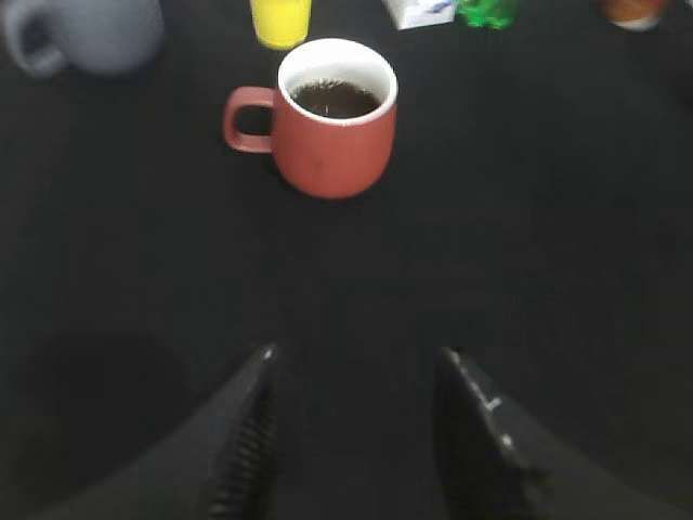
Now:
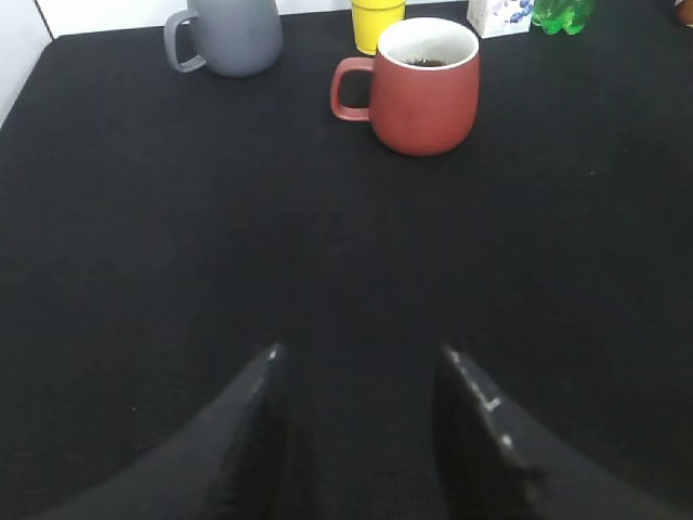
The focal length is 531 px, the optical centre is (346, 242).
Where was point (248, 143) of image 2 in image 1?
[125, 182]
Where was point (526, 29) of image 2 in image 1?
[450, 19]
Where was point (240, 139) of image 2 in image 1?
[115, 175]
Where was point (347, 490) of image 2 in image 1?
out of view
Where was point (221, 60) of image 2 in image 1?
[85, 58]
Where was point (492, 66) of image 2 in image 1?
[410, 66]
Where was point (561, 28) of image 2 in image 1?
[487, 21]
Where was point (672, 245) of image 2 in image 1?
[582, 321]
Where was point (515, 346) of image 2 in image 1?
[424, 461]
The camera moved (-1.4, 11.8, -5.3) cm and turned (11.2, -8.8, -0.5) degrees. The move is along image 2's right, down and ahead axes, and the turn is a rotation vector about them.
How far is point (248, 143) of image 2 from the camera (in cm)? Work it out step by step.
Same point in image 1: (125, 182)
Lens distortion: small
Without the rotation = (125, 182) rotated by (-11.2, 8.8, 0.5) degrees = (216, 285)
Shift in y = 285 - 143 = 142 px
Pixels from centre = 285 - 242 = 43 px
Depth = (focal length · move down - pixels from centre · move ahead) / shift = (531 · 11.8 - 43 · (-5.3)) / 142 = (6265.8 - (-227.9)) / 142 = 6493.7 / 142 = 45.7 cm
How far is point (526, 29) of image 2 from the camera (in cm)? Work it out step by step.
Same point in image 1: (450, 19)
Lens distortion: small
Without the rotation = (450, 19) rotated by (-11.2, 8.8, 0.5) degrees = (531, 128)
Shift in y = 128 - 29 = 99 px
Pixels from centre = 128 - 242 = -114 px
Depth = (focal length · move down - pixels from centre · move ahead) / shift = (531 · 11.8 - (-114) · (-5.3)) / 99 = (6265.8 - 604.2) / 99 = 5661.6 / 99 = 57.2 cm
